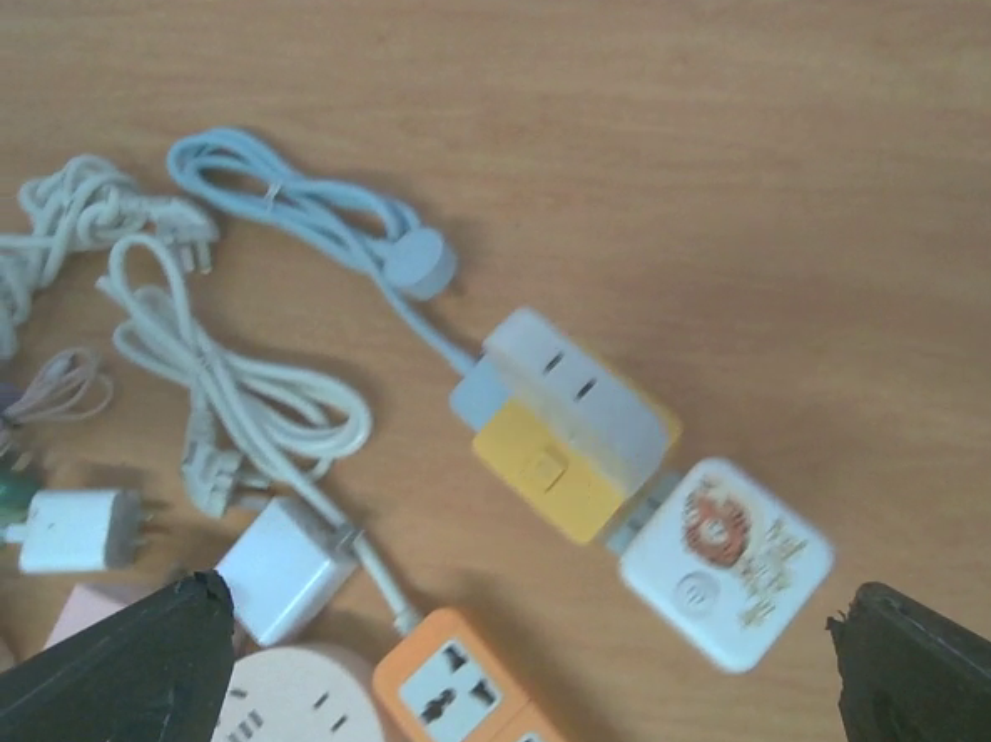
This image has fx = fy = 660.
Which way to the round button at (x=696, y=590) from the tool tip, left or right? right
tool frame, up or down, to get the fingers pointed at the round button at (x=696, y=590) down
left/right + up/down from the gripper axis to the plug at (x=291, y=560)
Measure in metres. 0.113 metres left / 0.135 metres down
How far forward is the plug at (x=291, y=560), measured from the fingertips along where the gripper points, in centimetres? roughly 16.7 centimetres
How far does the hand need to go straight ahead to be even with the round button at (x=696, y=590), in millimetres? roughly 98 millimetres
